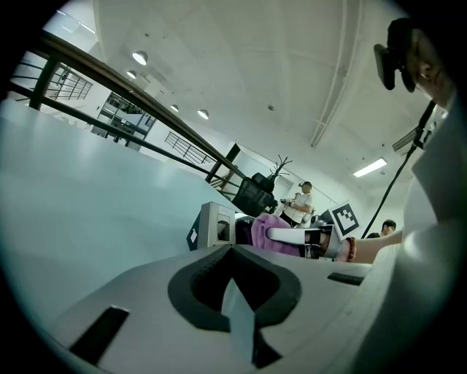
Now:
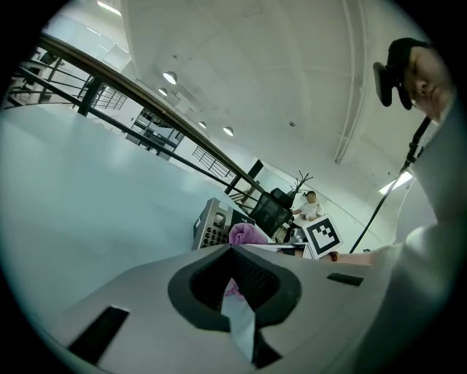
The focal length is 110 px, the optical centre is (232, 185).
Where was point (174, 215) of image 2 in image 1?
[157, 229]
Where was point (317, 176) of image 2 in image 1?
[295, 159]
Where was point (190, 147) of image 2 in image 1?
[162, 133]
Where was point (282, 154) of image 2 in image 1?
[260, 138]
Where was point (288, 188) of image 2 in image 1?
[268, 172]
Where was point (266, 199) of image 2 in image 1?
[247, 184]
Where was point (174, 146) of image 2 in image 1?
[145, 133]
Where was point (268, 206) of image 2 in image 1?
[248, 190]
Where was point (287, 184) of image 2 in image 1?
[265, 168]
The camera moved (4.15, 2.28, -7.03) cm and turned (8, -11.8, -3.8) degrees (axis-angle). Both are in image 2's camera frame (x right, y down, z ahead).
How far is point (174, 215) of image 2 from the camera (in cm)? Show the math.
Same point in image 1: (157, 229)
Lens distortion: too large to triangulate
Depth by eye ≈ 26.2 cm
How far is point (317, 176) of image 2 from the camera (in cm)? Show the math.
Same point in image 1: (295, 159)
Lens distortion: too large to triangulate
Depth by eye ≈ 313.9 cm
